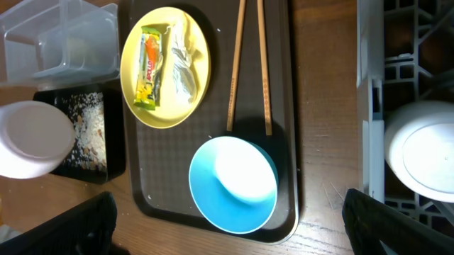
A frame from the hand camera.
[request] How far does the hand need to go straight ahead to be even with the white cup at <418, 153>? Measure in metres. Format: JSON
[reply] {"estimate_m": 0.055}
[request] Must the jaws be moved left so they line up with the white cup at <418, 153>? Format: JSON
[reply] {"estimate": false}
